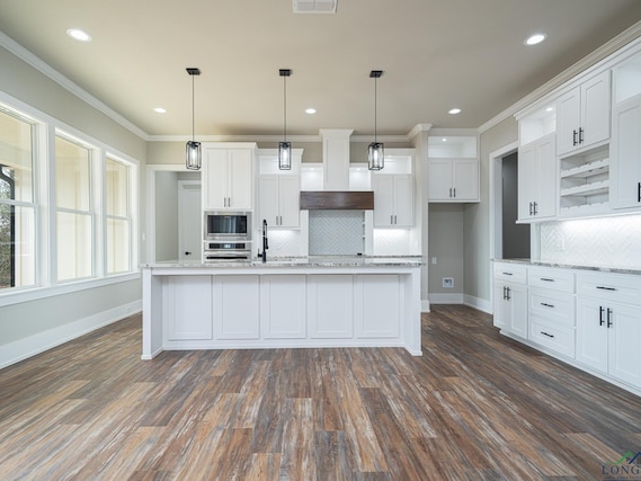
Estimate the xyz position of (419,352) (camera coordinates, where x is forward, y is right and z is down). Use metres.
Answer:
(3.22, 1.00, 1.13)

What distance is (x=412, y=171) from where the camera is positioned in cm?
558

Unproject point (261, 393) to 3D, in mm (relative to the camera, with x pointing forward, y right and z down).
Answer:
(2387, -443, 1158)

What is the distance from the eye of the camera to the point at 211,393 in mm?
2390

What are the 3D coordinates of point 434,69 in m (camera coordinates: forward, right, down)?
(3.50, 1.25, -1.88)

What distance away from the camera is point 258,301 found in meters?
3.36

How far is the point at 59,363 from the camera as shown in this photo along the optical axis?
2984mm

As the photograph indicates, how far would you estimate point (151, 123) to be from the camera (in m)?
5.07

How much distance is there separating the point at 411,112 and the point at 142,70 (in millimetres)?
3529

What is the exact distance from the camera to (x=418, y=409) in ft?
7.13

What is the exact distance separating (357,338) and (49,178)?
3.80 m

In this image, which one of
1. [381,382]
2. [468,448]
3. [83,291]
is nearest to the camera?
[468,448]

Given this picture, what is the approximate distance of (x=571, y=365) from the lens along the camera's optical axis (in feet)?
9.75

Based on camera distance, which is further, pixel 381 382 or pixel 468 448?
pixel 381 382

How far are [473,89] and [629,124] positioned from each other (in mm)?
1747

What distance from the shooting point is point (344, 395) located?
7.73 ft

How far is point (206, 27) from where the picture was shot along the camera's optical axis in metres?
2.75

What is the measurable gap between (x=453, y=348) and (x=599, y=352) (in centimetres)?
121

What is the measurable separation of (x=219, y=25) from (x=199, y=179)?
445cm

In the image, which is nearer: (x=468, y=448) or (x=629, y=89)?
(x=468, y=448)

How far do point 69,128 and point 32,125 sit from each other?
0.39 m

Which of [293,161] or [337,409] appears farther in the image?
[293,161]

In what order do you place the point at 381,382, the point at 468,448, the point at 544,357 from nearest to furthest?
the point at 468,448 → the point at 381,382 → the point at 544,357
